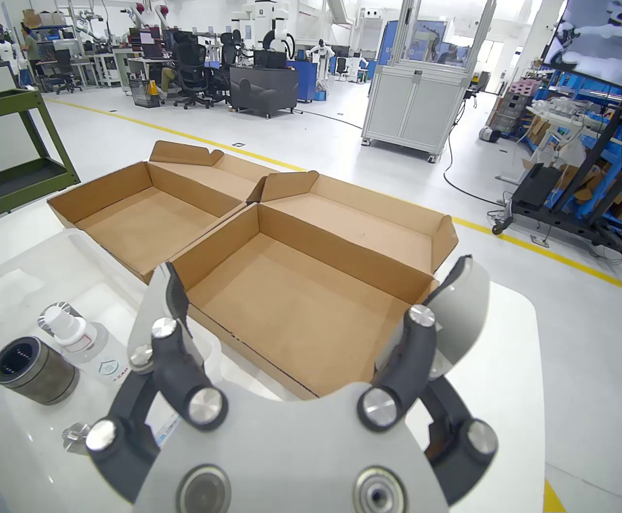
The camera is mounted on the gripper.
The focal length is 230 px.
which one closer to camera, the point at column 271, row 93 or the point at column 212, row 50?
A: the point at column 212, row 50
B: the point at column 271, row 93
B
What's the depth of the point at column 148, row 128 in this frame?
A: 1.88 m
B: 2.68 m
B
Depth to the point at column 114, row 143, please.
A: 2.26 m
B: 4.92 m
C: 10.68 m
A
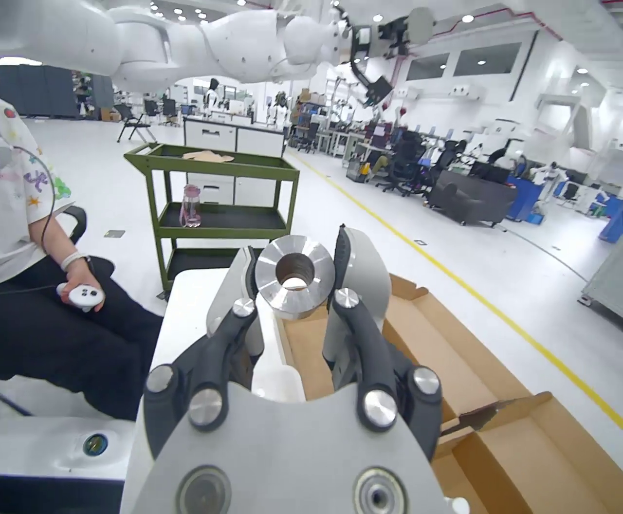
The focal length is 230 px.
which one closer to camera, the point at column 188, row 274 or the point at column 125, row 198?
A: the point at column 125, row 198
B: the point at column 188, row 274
B
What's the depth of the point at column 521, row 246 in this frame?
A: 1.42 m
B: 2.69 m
B
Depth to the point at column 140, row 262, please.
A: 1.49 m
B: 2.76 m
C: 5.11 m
A
